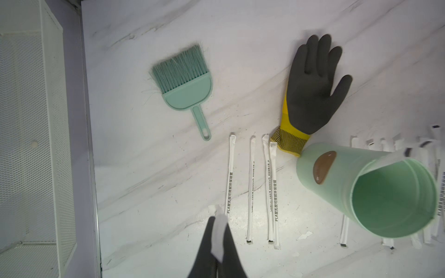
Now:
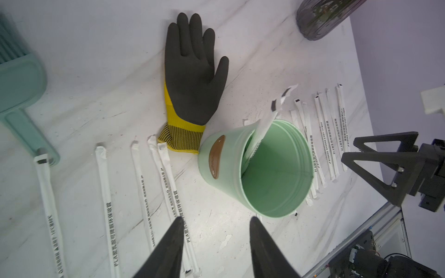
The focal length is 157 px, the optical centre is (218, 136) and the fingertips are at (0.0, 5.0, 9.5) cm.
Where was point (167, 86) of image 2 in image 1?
[287, 98]
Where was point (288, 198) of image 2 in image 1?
[393, 226]
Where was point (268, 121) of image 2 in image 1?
[396, 159]
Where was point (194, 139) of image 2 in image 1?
[298, 144]
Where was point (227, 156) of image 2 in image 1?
[338, 172]
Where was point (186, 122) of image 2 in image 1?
[295, 130]
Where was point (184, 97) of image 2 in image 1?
[299, 108]
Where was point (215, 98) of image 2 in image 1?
[328, 113]
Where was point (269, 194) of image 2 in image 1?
[369, 215]
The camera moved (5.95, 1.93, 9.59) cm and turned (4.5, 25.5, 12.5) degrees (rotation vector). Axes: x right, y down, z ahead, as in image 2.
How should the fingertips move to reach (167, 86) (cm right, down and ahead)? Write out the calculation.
In image 1: (287, 98)
Lens distortion: small
Without the rotation = (287, 98) rotated by (-4.5, -25.5, -12.5) degrees = (206, 108)
Parallax in x = 206 - 167 = 39 px
Pixels from centre = 206 - 218 = -12 px
Depth = (focal length × move right - pixels from centre × move ahead) / parallax = (157 × 5.95 - (-12) × 9.59) / 39 = (934.15 - (-115.08)) / 39 = 1049.23 / 39 = 26.9 cm
Right of the camera ≈ -8.9 cm
Down from the camera ≈ -8.2 cm
From the fingertips = (right, down, depth) - fingertips = (-8.9, -8.2, 26.9) - (0.0, 5.0, 9.5) = (-8.9, -13.2, 17.4) cm
Between the fingers? no
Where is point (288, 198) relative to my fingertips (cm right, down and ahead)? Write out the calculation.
In image 1: (393, 226)
Lens distortion: small
Without the rotation = (393, 226) rotated by (-4.5, -25.5, -12.5) degrees = (297, 190)
Parallax in x = 297 - 288 = 9 px, too small to triangulate
Depth by eye ≈ 20.2 cm
Right of the camera ≈ 9.0 cm
Down from the camera ≈ 7.4 cm
From the fingertips = (right, down, depth) - fingertips = (9.0, 7.4, 20.2) - (0.0, 5.0, 9.5) = (9.0, 2.4, 10.7) cm
Between the fingers? no
